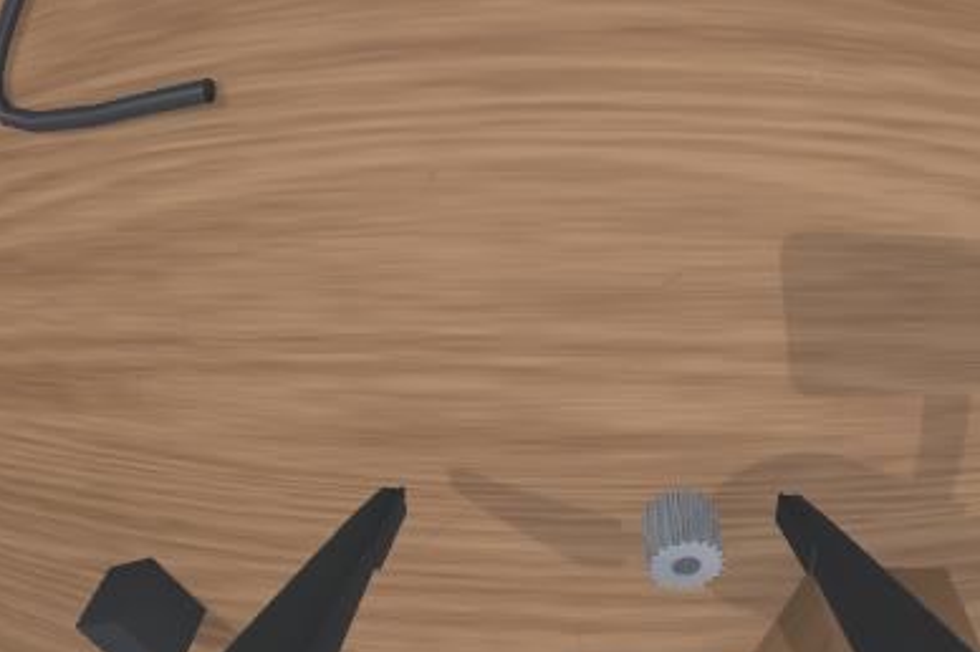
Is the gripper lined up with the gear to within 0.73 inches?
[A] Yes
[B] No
[B] No

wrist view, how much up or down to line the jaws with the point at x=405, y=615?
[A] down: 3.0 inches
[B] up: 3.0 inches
[A] down: 3.0 inches

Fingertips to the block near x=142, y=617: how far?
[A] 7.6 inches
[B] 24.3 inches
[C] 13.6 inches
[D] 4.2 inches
[A] 7.6 inches

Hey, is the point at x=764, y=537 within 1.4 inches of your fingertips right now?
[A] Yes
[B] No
[B] No

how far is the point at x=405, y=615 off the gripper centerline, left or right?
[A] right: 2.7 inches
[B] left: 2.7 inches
[B] left: 2.7 inches

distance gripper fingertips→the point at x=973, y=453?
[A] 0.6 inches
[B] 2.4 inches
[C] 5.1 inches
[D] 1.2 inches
[C] 5.1 inches

